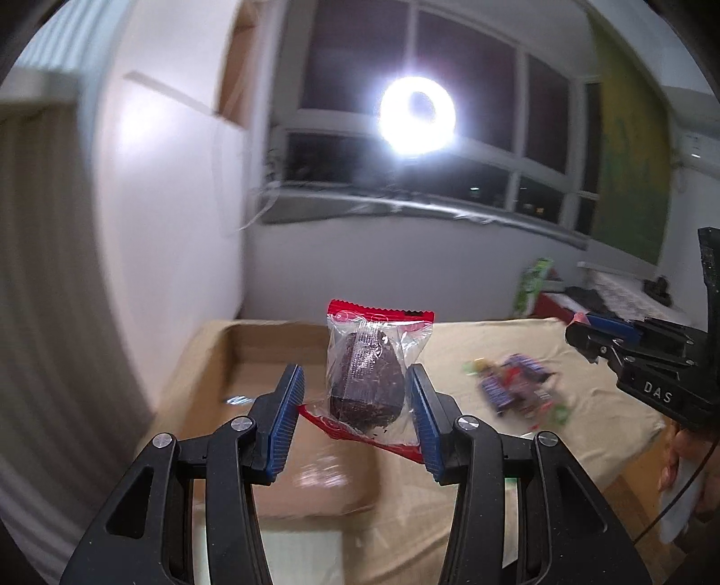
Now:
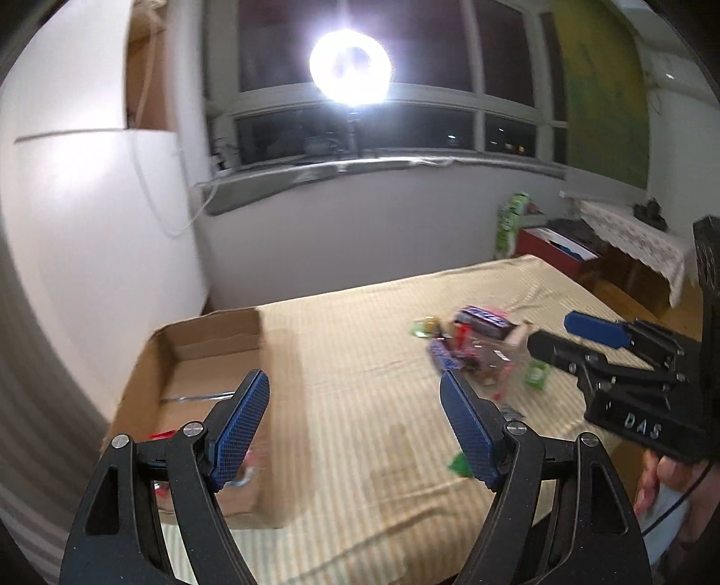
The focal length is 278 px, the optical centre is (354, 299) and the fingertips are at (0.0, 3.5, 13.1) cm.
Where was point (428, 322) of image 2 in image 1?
[478, 363]
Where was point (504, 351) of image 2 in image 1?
[541, 392]
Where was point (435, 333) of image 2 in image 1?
[485, 373]
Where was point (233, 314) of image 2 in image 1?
[307, 327]
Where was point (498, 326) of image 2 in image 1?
[537, 373]
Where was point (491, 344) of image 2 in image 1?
[531, 385]
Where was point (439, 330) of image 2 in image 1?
[489, 371]
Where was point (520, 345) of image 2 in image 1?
[552, 388]
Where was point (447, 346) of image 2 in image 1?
[496, 384]
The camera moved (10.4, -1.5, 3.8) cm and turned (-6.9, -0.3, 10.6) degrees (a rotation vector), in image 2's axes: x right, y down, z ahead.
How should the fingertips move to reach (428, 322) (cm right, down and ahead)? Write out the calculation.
Match in image 1: (478, 363)
Lens distortion: too large to triangulate
Depth by eye ≈ 35.8 cm
Right of the camera ≈ 9.8 cm
Down from the camera ≈ 3.0 cm
Offset = (right, down, depth) - fingertips = (9.8, 3.0, 35.8) - (0.0, 3.5, 13.1) = (9.8, -0.5, 22.7) cm
Between the fingers? no
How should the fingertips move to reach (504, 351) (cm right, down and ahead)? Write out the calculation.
Match in image 1: (541, 392)
Lens distortion: too large to triangulate
Depth by eye ≈ 25.5 cm
Right of the camera ≈ 15.5 cm
Down from the camera ≈ 5.4 cm
Offset = (right, down, depth) - fingertips = (15.5, 5.4, 25.5) - (0.0, 3.5, 13.1) = (15.5, 1.9, 12.4) cm
Between the fingers? no
